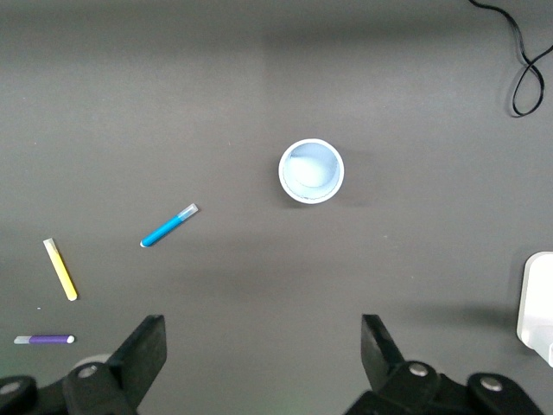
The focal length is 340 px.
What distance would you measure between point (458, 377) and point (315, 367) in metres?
0.258

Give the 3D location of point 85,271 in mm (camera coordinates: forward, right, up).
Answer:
(664, -386, -126)

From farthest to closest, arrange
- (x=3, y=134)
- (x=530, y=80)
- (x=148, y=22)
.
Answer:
(x=3, y=134)
(x=148, y=22)
(x=530, y=80)

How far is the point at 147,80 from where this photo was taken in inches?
22.51

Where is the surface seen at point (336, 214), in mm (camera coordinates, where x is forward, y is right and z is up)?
(573, 98, -10)

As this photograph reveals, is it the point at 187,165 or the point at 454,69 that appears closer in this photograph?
the point at 454,69

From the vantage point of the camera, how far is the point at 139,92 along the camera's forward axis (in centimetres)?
57.8

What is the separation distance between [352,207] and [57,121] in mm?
556

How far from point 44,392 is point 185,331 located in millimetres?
598

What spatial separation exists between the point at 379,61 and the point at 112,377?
0.542 m

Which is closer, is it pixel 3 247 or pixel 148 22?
pixel 148 22

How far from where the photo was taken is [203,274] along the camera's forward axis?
630mm

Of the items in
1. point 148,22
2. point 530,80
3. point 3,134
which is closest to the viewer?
point 530,80

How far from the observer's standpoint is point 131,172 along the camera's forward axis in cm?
60.9

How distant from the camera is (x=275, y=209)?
0.586m

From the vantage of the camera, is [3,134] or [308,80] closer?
[308,80]

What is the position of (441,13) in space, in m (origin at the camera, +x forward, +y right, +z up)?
(0.493, 0.242, 0.291)

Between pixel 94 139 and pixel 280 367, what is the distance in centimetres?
55.4

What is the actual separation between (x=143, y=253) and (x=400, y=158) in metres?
0.497

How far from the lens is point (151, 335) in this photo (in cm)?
13.5

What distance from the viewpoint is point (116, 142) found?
60.2 centimetres

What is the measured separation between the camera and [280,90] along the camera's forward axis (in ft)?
1.789

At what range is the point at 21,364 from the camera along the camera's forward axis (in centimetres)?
73.2
